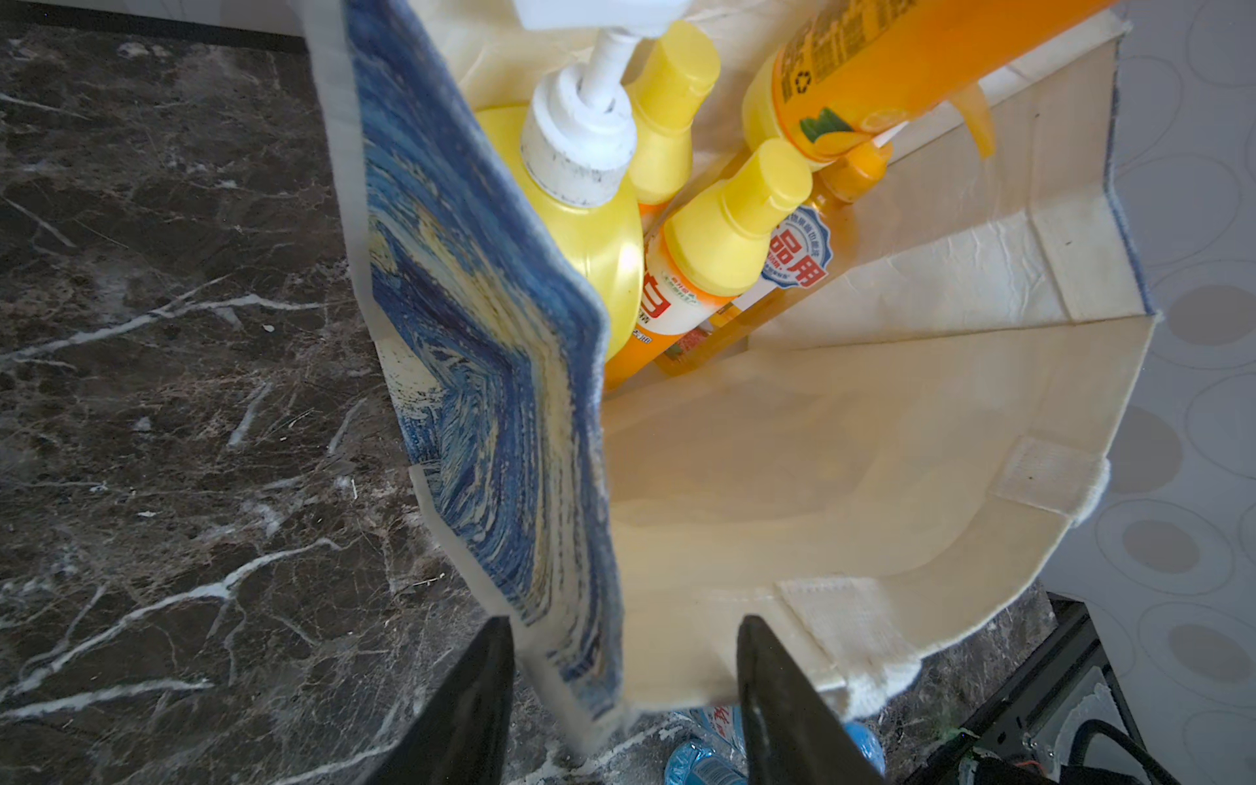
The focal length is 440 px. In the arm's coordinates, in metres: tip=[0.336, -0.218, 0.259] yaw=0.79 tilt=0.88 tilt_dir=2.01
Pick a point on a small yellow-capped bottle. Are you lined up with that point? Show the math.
Small yellow-capped bottle: pixel (708, 246)
Spot straight below the gripper: (488, 584)
Gap right in the picture ≈ 0.057 m
Gap up in the picture ≈ 0.137 m
Picture right, in the arm's axes = (cos(yaw), sin(yaw)) = (cos(0.79), sin(0.79)) = (0.704, 0.710)
Picture up, in the arm's axes = (-sin(yaw), cos(yaw)) = (-0.710, 0.704)
Move = gap right × picture right + gap up × picture up = 0.057 × (0.704, 0.710) + 0.137 × (-0.710, 0.704) = (-0.057, 0.137) m
Goal = tip + move = (0.336, -0.218) + (-0.057, 0.137) = (0.279, -0.081) m
Length of the move = √((-0.057)² + 0.137²) = 0.148 m
Lined up (within 0.02 m)? 0.148 ≥ 0.02, so no
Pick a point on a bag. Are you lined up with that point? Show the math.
Bag: pixel (975, 385)
Spot straight below the gripper: (488, 584)
Gap right in the picture ≈ 0.245 m
Gap up in the picture ≈ 0.105 m
Picture right, in the arm's axes = (cos(yaw), sin(yaw)) = (cos(0.79), sin(0.79)) = (0.704, 0.710)
Picture up, in the arm's axes = (-sin(yaw), cos(yaw)) = (-0.710, 0.704)
Move = gap right × picture right + gap up × picture up = 0.245 × (0.704, 0.710) + 0.105 × (-0.710, 0.704) = (0.098, 0.248) m
Goal = tip + move = (0.336, -0.218) + (0.098, 0.248) = (0.434, 0.030) m
Length of the move = √(0.098² + 0.248²) = 0.267 m
Lined up (within 0.02 m)? 0.267 ≥ 0.02, so no
